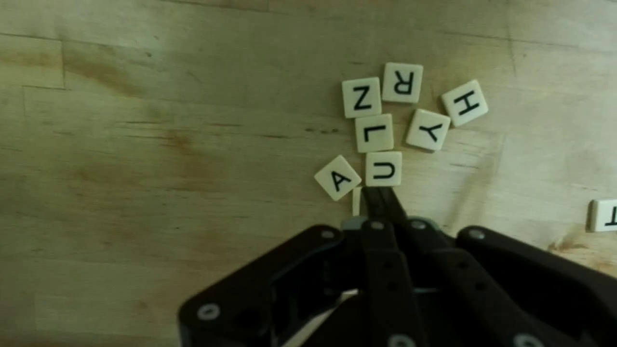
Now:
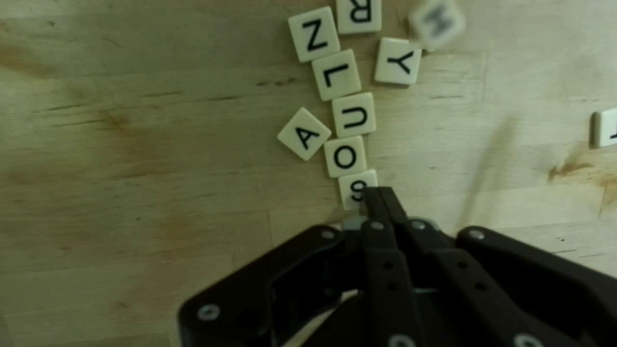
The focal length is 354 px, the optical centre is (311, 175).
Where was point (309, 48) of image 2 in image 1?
[355, 107]
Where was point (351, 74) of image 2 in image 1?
[387, 134]
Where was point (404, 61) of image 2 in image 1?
[433, 131]
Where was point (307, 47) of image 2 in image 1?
[354, 106]
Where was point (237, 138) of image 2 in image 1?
[279, 172]
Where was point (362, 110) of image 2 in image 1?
[391, 165]
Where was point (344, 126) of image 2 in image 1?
[373, 177]
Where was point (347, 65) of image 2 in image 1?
[384, 126]
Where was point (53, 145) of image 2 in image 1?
[122, 152]
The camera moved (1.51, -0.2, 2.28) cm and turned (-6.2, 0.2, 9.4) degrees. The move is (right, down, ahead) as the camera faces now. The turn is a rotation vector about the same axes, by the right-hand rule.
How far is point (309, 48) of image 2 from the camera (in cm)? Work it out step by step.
In image 1: (355, 107)
Lens distortion: small
Without the rotation = (355, 107) rotated by (6.2, -0.2, -9.4) degrees = (340, 60)
Disparity in x = 340 - 309 = 31 px
Pixels from centre = 340 - 311 = 29 px
Depth = (focal length * move right - pixels from centre * move ahead) / disparity = (354 * 1.51 - 29 * 2.28) / 31 = (534.54 - 66.12) / 31 = 468.42 / 31 = 15.1 cm
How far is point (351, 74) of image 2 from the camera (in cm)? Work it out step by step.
In image 1: (387, 134)
Lens distortion: small
Without the rotation = (387, 134) rotated by (6.2, -0.2, -9.4) degrees = (376, 83)
Disparity in x = 376 - 351 = 25 px
Pixels from centre = 376 - 311 = 65 px
Depth = (focal length * move right - pixels from centre * move ahead) / disparity = (354 * 1.51 - 65 * 2.28) / 25 = (534.54 - 148.2) / 25 = 386.34 / 25 = 15.5 cm
